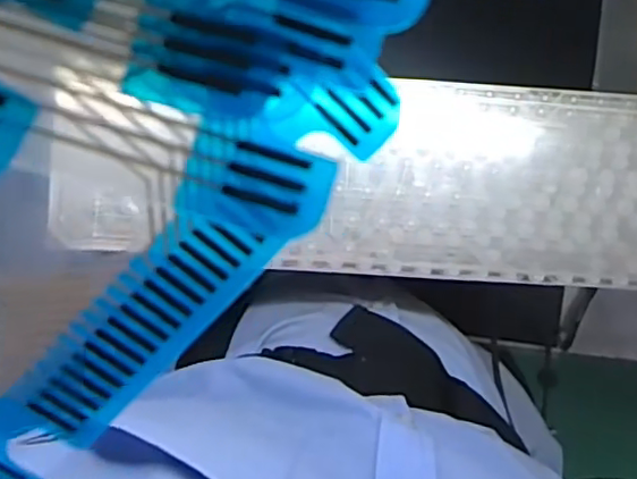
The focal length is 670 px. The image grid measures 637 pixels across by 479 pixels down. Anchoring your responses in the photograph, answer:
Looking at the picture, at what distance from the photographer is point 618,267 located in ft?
1.492

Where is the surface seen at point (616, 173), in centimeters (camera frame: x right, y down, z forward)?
(20.1, -4.5, 44.9)

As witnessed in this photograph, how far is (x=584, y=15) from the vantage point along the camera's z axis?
67.7 centimetres

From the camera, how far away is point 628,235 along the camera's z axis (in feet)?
1.494

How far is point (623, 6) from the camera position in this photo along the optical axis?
676mm

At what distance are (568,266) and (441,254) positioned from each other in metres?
0.088

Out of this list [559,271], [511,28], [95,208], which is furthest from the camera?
[511,28]

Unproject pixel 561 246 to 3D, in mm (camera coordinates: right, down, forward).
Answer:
(163, 4, 451)

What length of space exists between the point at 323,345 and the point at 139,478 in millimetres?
202

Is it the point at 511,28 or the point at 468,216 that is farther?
the point at 511,28

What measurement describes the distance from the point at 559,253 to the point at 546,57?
12.33 inches

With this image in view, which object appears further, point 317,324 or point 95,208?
point 317,324

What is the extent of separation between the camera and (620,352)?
2.321ft

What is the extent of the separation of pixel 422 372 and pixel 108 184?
234 mm

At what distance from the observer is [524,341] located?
692 millimetres

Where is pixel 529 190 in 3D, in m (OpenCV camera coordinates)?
(0.140, -0.033, 0.443)

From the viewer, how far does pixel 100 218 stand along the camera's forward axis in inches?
16.28

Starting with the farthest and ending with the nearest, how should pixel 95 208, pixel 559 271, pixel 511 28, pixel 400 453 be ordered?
pixel 511 28
pixel 559 271
pixel 95 208
pixel 400 453

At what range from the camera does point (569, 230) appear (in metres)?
0.450

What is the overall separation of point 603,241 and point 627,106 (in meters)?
0.094

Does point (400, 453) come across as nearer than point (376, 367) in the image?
Yes

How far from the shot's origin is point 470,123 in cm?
44.2
